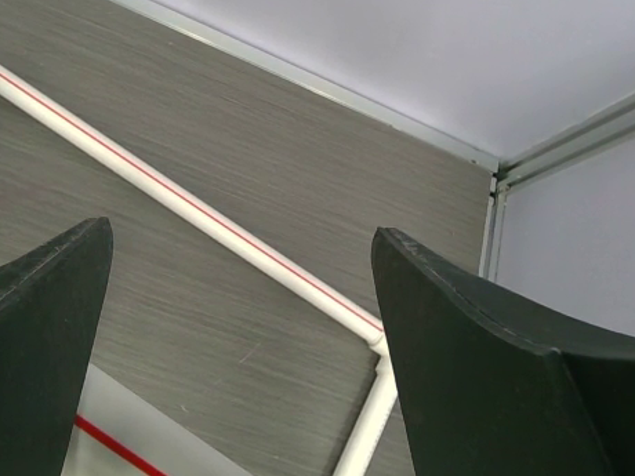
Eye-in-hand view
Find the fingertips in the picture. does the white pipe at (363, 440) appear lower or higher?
lower
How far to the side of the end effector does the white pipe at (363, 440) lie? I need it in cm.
right 11.3
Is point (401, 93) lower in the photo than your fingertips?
no
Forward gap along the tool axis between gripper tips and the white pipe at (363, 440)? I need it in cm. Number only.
5.1
